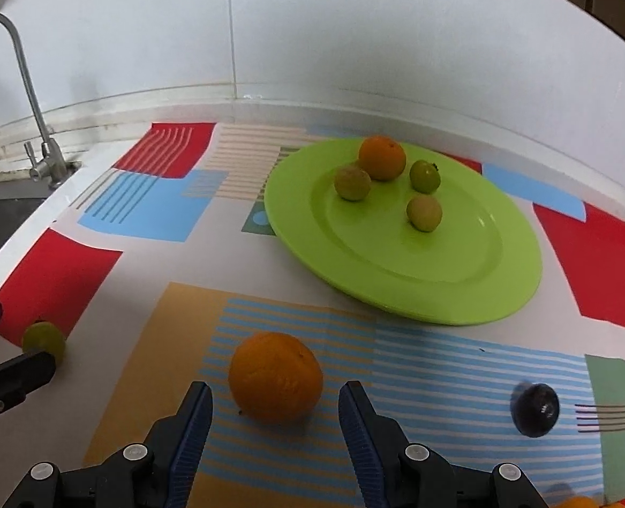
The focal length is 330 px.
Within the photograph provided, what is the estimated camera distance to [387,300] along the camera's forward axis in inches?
6.63

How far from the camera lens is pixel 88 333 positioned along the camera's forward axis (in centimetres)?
15.7

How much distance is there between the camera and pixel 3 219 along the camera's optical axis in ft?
0.922

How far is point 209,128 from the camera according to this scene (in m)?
0.334

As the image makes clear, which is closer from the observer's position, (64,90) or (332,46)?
(332,46)

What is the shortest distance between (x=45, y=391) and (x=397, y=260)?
0.752ft

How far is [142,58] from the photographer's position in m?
0.303

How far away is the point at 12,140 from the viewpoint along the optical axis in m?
0.367

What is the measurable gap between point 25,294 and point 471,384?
28.9cm

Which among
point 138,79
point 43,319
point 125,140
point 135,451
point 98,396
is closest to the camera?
point 135,451

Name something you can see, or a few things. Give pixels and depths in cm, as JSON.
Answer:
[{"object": "large orange", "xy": [275, 375], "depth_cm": 11.8}, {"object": "dark plum", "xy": [534, 408], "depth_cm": 12.5}, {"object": "green plate", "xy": [457, 253], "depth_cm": 22.2}]

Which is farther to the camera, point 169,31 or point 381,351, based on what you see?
point 169,31

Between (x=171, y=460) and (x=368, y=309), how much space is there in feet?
0.459

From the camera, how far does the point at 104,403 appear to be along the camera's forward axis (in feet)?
0.420

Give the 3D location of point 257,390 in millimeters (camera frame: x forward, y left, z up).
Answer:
(117, 21, -52)

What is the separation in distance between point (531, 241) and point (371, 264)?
14.1cm

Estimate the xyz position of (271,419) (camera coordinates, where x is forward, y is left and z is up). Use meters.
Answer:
(0.118, 0.015, -0.065)

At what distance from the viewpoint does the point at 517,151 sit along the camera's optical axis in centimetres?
30.5
